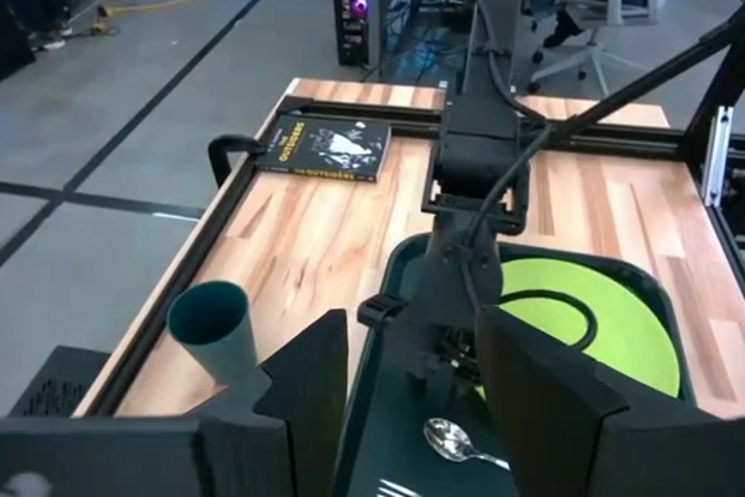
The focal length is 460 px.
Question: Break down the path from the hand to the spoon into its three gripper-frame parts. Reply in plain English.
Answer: My fingers reach the spoon once I move 6.9 cm to the right, 28.9 cm down and 27.7 cm forward.

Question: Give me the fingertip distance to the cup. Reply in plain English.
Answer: The gap between the jaw tips and the cup is about 44.4 cm.

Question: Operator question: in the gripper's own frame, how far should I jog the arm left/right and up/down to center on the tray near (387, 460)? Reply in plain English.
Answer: The alignment correction needed for the tray near (387, 460) in the tool frame is 0.8 cm to the right and 30.1 cm down.

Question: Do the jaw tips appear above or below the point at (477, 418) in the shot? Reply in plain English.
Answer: The jaw tips appear above the point at (477, 418) in the shot.

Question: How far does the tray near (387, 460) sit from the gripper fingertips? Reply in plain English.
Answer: The tray sits 39.8 cm from the gripper's fingertips.

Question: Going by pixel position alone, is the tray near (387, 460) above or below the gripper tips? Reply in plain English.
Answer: The tray near (387, 460) appears below the gripper tips in the shot.

